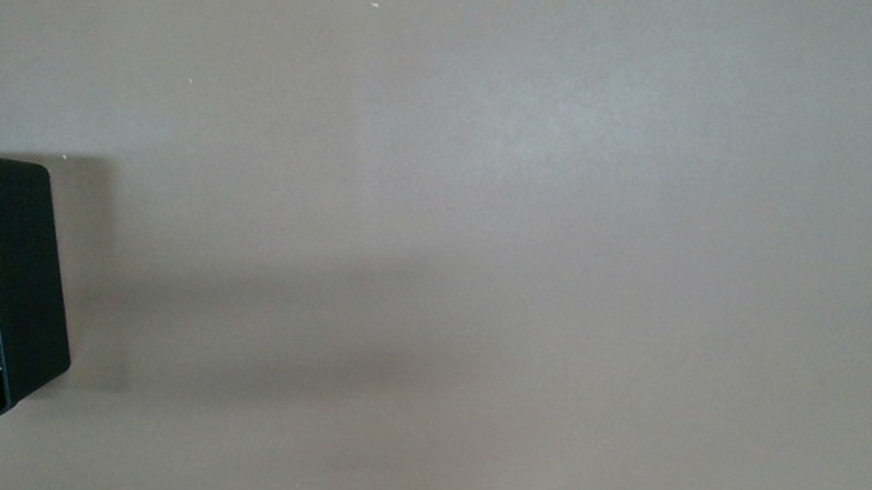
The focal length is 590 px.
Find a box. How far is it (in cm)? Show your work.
Pixel: (17, 282)
Edges: (20, 162), (20, 400)
Span in the image = 400 − 162 = 238 px
Real span ≈ 22.6 cm
Distance = focal length × real span ÷ span in the image = 590 × 22.6 ÷ 238 = 56.0 cm
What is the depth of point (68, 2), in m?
0.57
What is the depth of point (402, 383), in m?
0.64
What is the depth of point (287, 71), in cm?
57.9
